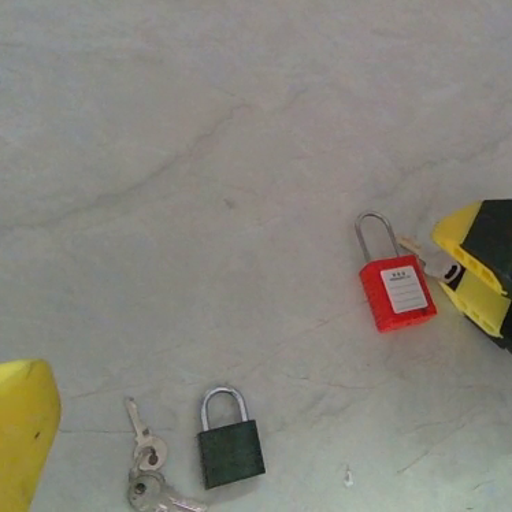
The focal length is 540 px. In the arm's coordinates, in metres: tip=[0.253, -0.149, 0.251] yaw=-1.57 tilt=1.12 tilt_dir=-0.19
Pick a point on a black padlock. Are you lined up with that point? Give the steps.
Black padlock: at (230, 449)
Going straight down, the gripper lands at: (159, 508)
Error right in the image ≈ 0.031 m
Error up in the image ≈ 0.027 m
Image right, in the arm's axes = (cos(yaw), sin(yaw)) = (cos(-1.57), sin(-1.57)) = (0.001, -1.000)
Image up, in the arm's axes = (-sin(yaw), cos(yaw)) = (1.000, 0.001)
Move = error right × image right + error up × image up = 0.031 × (0.001, -1.000) + 0.027 × (1.000, 0.001) = (0.027, -0.031) m
Goal = tip + move = (0.253, -0.149) + (0.027, -0.031) = (0.280, -0.180) m
Distance to move = √(0.027² + (-0.031)²) = 0.041 m
Lined up (within 0.02 m)? 0.041 ≥ 0.02, so no
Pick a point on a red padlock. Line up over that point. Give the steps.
Red padlock: at (396, 289)
Going straight down, the gripper lands at: (159, 508)
Error right in the image ≈ 0.131 m
Error up in the image ≈ 0.130 m
Image right, in the arm's axes = (cos(yaw), sin(yaw)) = (cos(-1.57), sin(-1.57)) = (0.001, -1.000)
Image up, in the arm's axes = (-sin(yaw), cos(yaw)) = (1.000, 0.001)
Move = error right × image right + error up × image up = 0.131 × (0.001, -1.000) + 0.130 × (1.000, 0.001) = (0.130, -0.131) m
Goal = tip + move = (0.253, -0.149) + (0.130, -0.131) = (0.383, -0.280) m
Distance to move = √(0.130² + (-0.131)²) = 0.185 m
Lined up before moving (within 0.02 m)? 0.185 ≥ 0.02, so no
